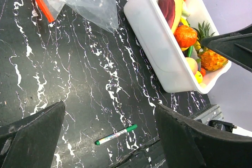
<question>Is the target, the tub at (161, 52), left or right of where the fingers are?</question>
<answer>right</answer>
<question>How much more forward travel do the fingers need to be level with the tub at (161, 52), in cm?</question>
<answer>32.0cm</answer>
